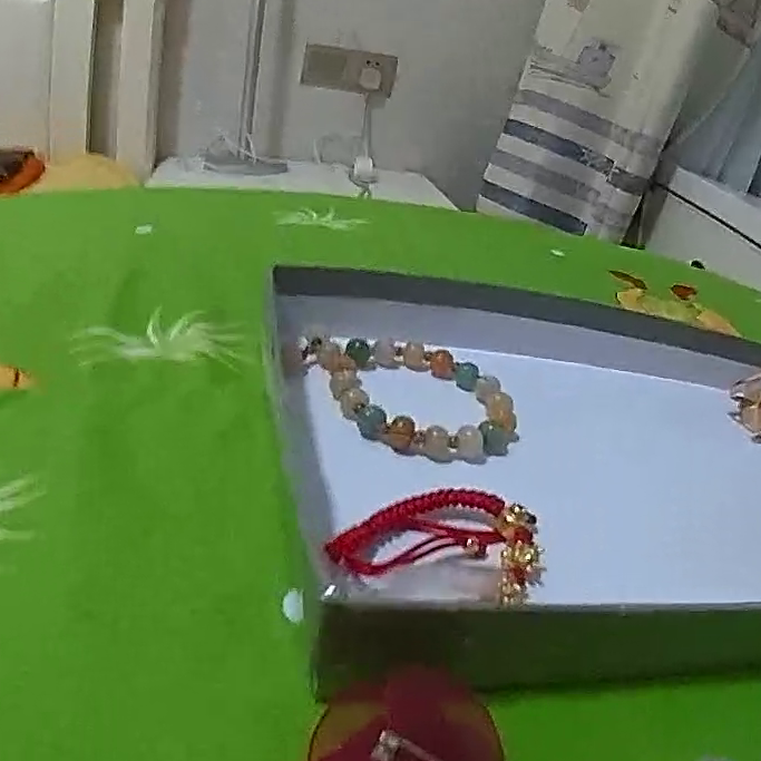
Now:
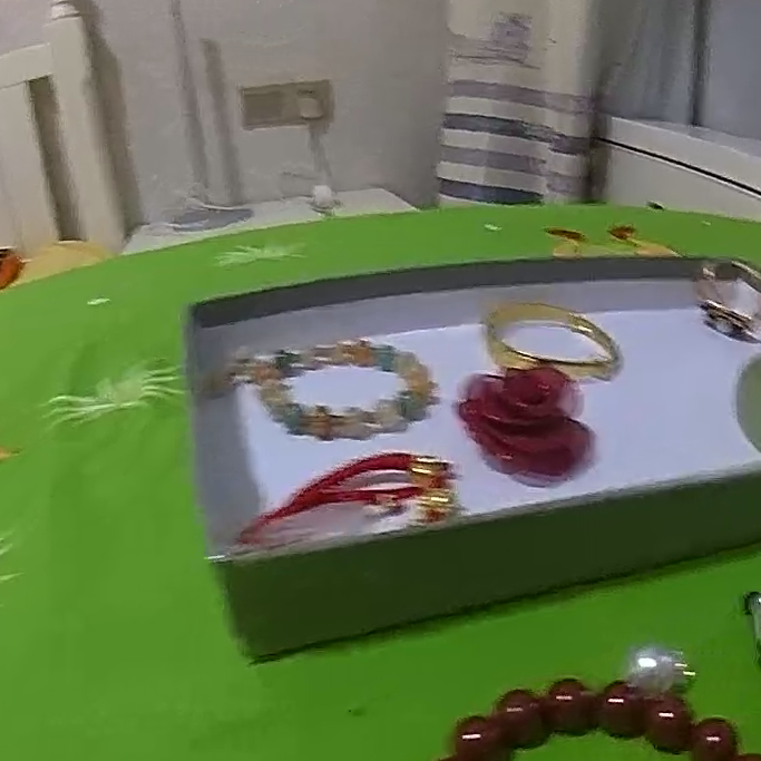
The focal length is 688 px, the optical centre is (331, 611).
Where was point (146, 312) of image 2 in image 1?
[202, 256]
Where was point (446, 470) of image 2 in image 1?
[532, 524]
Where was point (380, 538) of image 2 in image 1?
[490, 607]
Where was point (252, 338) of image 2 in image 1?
[329, 317]
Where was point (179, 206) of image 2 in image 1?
[216, 145]
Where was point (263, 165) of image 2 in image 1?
[309, 123]
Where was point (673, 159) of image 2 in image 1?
[727, 223]
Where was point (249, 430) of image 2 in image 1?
[317, 421]
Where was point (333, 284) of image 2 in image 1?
[423, 283]
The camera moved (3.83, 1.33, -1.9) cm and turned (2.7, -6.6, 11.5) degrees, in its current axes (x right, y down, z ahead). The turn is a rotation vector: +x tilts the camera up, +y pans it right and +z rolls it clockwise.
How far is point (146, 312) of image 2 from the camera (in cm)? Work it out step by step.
In image 1: (202, 256)
Lens distortion: too large to triangulate
Depth by eye: about 35.0 cm
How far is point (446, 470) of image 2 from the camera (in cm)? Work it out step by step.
In image 1: (532, 524)
Lens distortion: small
Corrected for the turn = (532, 524) rotated by (-2.7, 6.6, -11.5) degrees = (600, 506)
Parallax in x = 600 - 446 = 154 px
Pixels from centre = 600 - 331 = 269 px
Depth = (focal length * move right - pixels from centre * move ahead) / parallax = (688 * 3.83 - 269 * (-1.9)) / 154 = (2635.04 - (-511.1)) / 154 = 3146.14 / 154 = 20.4 cm
